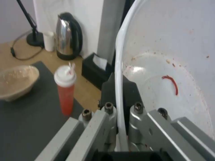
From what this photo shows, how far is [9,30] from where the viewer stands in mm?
1058

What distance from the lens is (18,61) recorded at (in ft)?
2.386

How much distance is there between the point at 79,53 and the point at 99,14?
27.9cm

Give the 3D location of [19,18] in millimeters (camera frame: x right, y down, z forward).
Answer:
(-865, -452, 1052)

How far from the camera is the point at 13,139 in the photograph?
1.488ft

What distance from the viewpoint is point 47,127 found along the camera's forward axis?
0.513 m

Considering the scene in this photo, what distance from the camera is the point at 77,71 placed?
2.659ft

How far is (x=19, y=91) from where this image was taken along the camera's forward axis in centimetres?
52.4

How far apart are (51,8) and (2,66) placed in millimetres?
538

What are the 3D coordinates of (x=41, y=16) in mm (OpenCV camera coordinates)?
(-700, -508, 1134)

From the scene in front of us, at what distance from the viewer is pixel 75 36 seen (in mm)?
736

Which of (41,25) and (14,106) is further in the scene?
(41,25)

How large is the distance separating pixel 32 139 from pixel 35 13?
3.415 feet

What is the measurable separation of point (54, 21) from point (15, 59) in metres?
0.436

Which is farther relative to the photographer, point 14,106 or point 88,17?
point 88,17

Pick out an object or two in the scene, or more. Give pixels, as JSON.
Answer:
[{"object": "bowl", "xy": [170, 74]}]

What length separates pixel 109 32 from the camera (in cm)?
71.1
